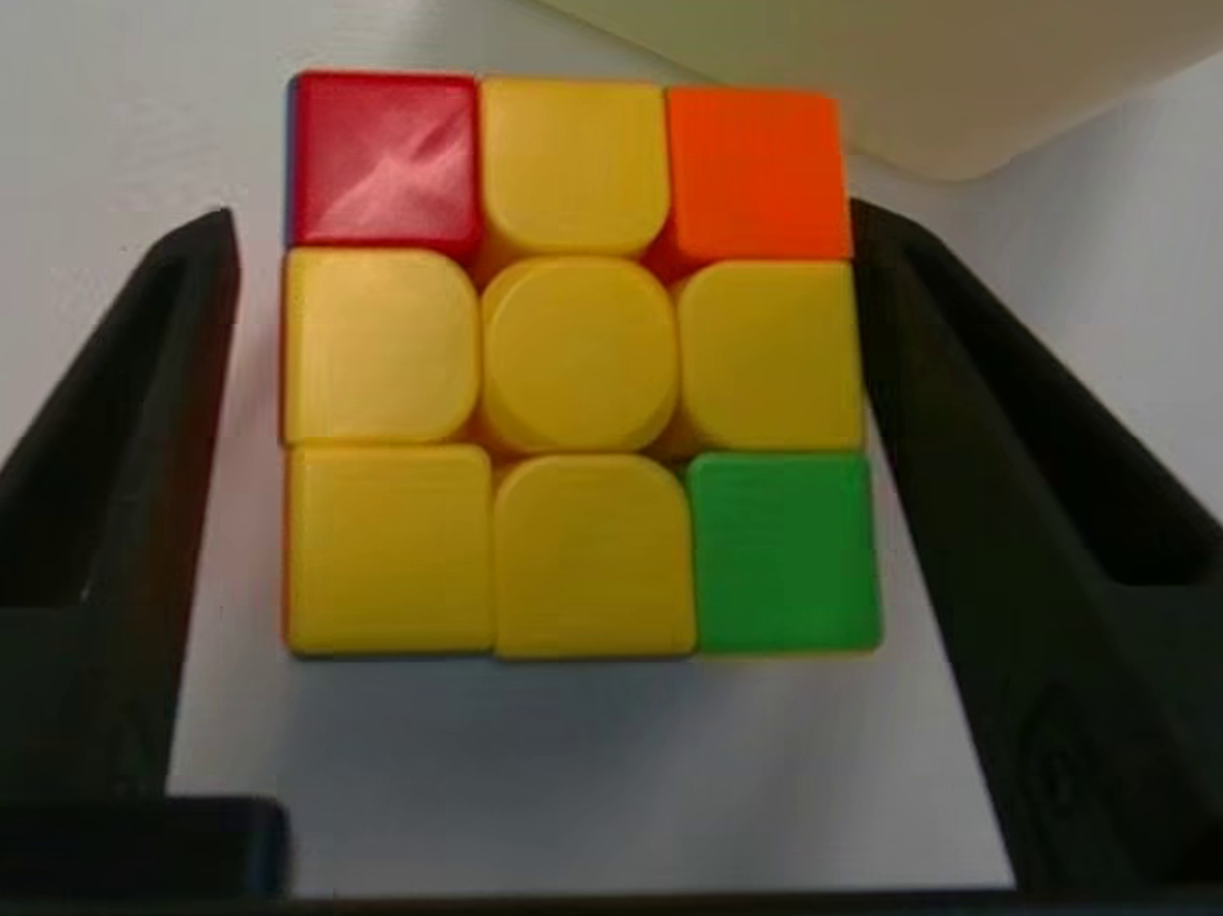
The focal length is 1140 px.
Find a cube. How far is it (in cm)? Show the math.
Pixel: (778, 504)
Opposite edges: (781, 454), (787, 651)
Size in pixels = sqrt((787 - 781)**2 + (651 - 454)**2) = 197 px
Physical size ~ 1.7 cm
Depth = focal length * physical size / size in pixels = 1140 * 1.7 / 197 = 9.8 cm
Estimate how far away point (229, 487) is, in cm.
15.5
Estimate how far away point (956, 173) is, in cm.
16.9
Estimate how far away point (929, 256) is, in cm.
11.0
